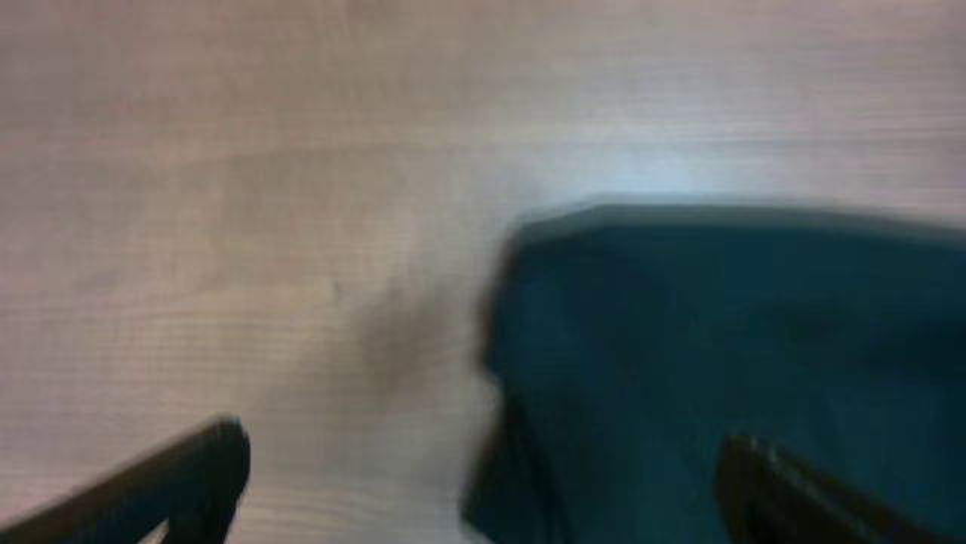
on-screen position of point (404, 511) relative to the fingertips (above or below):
below
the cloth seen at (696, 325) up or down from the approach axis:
down
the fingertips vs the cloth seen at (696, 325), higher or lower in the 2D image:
lower
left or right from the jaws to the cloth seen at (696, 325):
right
